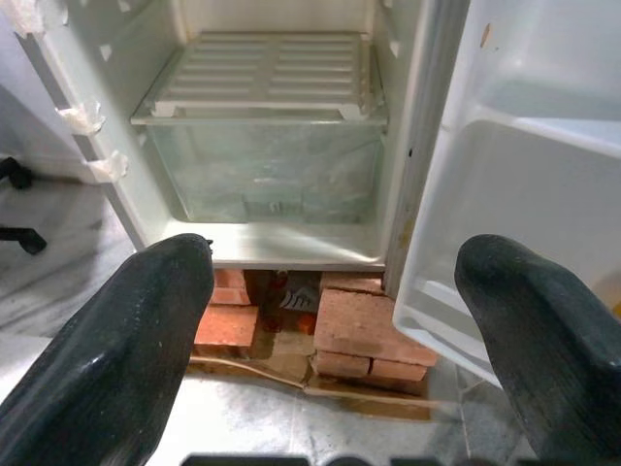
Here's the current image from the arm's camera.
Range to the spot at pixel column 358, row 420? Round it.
Roughly 29 in from the viewpoint.

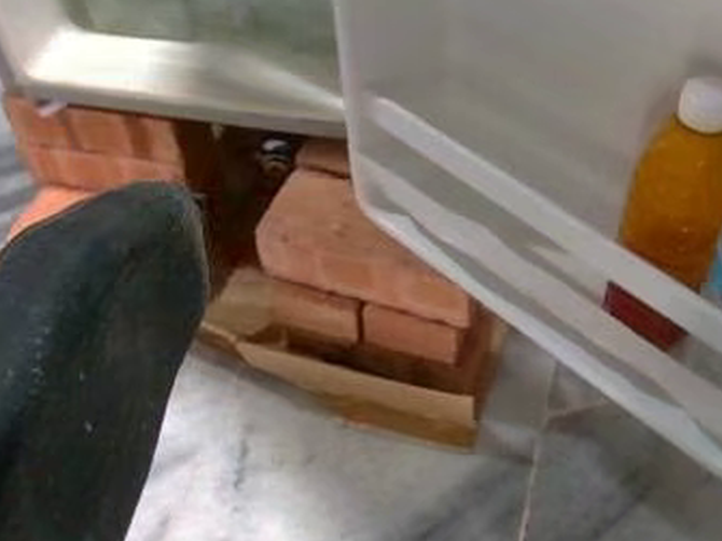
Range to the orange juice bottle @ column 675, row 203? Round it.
Roughly 18 in from the viewpoint.

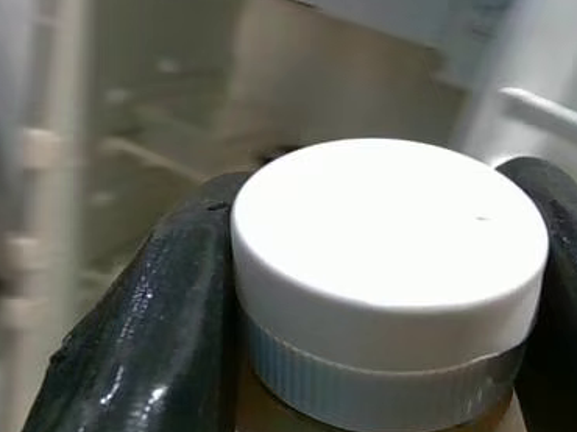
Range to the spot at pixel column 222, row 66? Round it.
Roughly 33 in from the viewpoint.

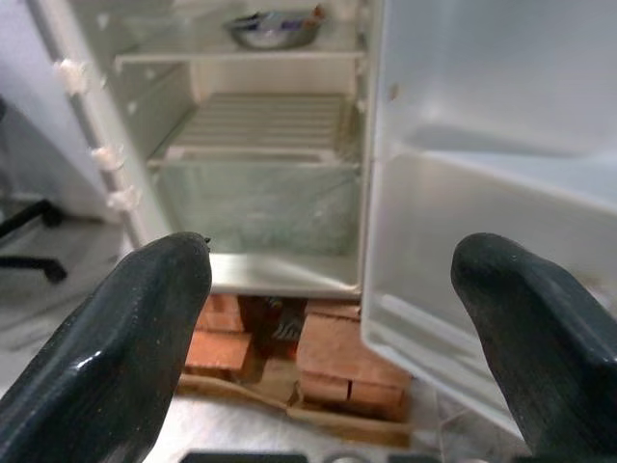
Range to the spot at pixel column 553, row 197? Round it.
Roughly 13 in from the viewpoint.

